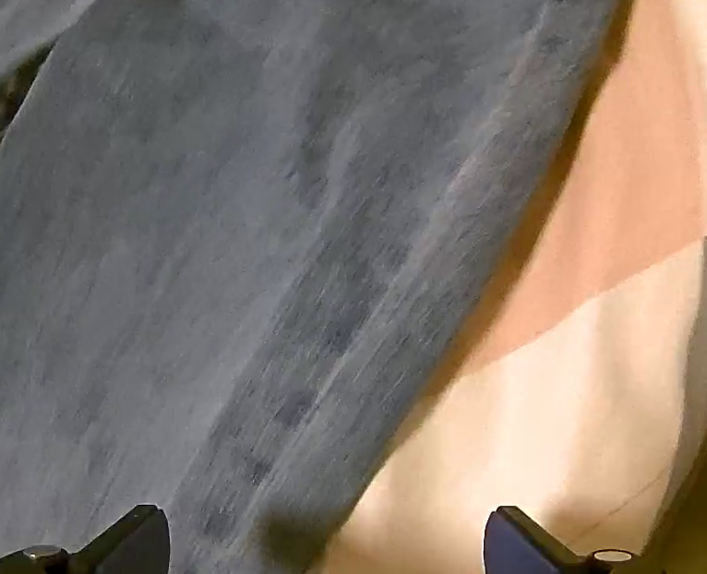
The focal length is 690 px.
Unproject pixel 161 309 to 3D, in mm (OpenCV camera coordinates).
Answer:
(-70, 8, 244)

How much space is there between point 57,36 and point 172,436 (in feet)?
0.656

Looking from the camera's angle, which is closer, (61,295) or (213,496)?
(213,496)

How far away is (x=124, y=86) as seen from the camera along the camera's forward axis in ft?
0.886

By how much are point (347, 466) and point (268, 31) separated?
6.56 inches

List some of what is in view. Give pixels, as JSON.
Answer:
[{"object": "checked bedspread", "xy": [650, 220]}]

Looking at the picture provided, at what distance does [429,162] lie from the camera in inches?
8.79

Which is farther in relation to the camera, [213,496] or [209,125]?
[209,125]

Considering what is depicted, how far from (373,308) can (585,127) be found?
9.0 cm

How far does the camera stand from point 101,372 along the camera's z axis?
247 millimetres

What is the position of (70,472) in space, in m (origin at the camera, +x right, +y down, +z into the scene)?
(-0.109, 0.069, 0.241)

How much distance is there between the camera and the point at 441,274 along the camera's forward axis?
0.207 metres

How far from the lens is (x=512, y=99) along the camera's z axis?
0.212m

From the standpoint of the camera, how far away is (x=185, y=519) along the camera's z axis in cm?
21.6

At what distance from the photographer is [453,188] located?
0.698ft

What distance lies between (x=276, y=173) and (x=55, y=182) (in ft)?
0.333

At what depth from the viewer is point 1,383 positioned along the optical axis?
0.861ft
